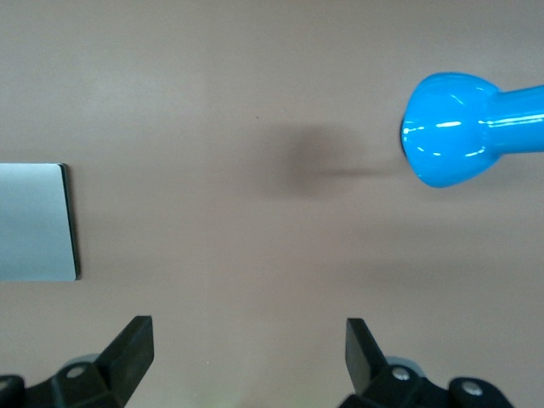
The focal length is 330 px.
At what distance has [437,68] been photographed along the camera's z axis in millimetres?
528

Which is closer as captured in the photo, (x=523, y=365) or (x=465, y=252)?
(x=465, y=252)

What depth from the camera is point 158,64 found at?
528mm

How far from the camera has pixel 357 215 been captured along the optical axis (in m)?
0.57

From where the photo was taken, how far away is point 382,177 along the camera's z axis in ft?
1.84

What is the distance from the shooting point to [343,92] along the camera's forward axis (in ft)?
1.76

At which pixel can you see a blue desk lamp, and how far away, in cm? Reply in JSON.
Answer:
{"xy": [450, 129], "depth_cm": 30.0}

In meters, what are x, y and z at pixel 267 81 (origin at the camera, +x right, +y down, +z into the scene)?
(-0.011, -0.201, 0.532)

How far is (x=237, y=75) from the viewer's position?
0.53 metres

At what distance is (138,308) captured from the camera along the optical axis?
606 millimetres

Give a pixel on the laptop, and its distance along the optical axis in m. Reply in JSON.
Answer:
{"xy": [35, 223], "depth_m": 0.568}

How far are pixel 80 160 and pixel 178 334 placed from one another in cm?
35.8

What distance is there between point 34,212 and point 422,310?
2.350 feet

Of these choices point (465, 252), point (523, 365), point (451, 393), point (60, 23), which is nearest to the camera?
point (451, 393)

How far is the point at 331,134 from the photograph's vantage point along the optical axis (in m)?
0.55

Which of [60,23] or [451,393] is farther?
[60,23]

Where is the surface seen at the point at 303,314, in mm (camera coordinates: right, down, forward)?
(55, 203, 608)

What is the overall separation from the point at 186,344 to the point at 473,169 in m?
0.56

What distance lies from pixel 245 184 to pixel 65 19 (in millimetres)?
383
